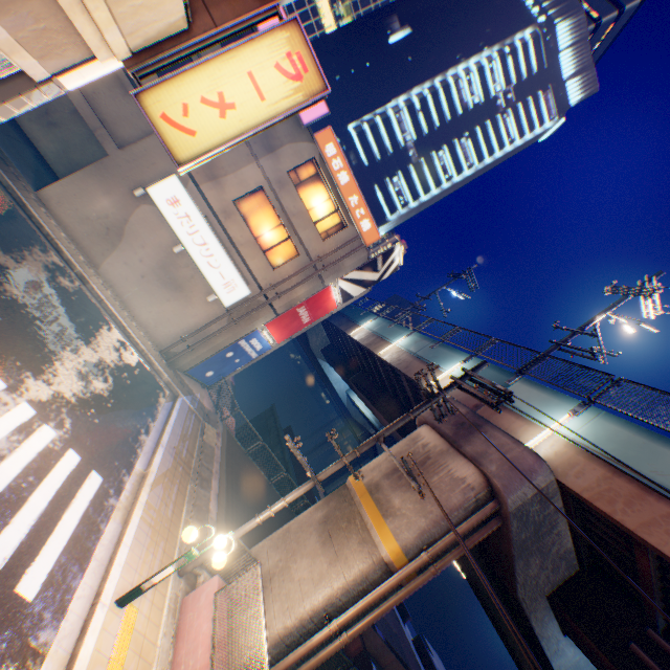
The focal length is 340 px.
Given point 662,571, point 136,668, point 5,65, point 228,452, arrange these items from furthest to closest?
1. point 228,452
2. point 662,571
3. point 136,668
4. point 5,65

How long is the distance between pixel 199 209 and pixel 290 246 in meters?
4.63

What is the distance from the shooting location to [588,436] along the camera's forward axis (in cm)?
896

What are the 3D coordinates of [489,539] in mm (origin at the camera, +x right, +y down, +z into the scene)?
(4386, 5813, 9516)

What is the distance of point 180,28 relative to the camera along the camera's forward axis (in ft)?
18.8

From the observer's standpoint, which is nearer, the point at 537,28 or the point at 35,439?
the point at 35,439

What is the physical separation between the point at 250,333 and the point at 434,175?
41841 mm

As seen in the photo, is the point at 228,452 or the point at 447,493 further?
the point at 228,452

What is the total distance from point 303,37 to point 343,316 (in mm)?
21880

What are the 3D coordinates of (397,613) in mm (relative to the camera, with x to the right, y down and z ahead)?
(6322, 28316, 34000)

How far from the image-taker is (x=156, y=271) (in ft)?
51.3

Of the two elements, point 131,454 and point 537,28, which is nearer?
point 131,454

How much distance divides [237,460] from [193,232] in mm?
11196

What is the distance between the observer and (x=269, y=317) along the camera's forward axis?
17.9 m

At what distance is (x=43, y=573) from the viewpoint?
19.0 ft

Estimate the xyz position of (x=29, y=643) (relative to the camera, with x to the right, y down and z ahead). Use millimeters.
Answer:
(-4601, 4648, 5051)

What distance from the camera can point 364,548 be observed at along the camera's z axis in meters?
8.59

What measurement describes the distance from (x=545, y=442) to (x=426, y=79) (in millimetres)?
51243

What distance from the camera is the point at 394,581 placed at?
26.3 ft

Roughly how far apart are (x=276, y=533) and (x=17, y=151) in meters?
18.8

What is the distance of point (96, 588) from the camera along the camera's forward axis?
650cm

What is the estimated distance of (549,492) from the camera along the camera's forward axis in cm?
843

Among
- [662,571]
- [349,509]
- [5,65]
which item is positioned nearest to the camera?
[5,65]
